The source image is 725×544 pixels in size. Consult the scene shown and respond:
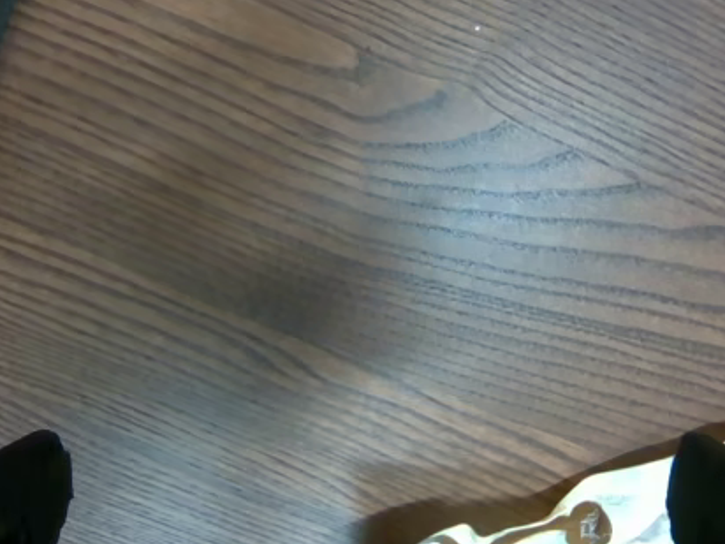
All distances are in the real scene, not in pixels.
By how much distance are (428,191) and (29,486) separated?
19.1 centimetres

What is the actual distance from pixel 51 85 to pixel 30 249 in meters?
0.069

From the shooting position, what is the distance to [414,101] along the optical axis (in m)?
0.239

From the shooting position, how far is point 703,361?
10.30 inches

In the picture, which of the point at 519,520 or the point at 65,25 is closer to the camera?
the point at 65,25

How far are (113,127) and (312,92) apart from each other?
8.4cm

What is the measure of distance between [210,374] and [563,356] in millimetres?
158

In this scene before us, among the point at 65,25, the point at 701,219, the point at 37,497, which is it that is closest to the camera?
the point at 37,497

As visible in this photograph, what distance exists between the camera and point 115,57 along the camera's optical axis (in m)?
0.231

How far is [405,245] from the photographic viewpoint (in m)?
0.248

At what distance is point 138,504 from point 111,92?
182 mm

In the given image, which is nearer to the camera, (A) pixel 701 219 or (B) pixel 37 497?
(B) pixel 37 497

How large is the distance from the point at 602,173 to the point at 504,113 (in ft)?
0.167

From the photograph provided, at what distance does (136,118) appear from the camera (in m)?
0.235

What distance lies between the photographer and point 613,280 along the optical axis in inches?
10.00

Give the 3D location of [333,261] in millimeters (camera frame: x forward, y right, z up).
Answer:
(248, -13, 5)

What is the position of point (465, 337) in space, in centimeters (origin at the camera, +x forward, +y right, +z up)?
(25.5, 4.6, -2.9)

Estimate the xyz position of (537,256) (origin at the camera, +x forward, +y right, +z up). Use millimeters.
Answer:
(251, 77, 7)

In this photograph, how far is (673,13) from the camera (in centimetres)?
23.8

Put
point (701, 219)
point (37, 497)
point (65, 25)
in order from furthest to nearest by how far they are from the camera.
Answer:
point (701, 219)
point (65, 25)
point (37, 497)

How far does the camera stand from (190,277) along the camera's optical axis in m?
0.246

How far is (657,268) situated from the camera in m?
0.254

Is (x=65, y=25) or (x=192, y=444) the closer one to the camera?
(x=65, y=25)
